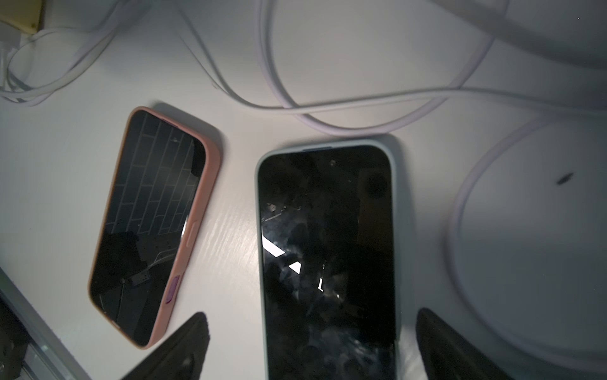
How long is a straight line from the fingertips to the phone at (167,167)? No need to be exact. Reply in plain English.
Around 5 inches, I'd say.
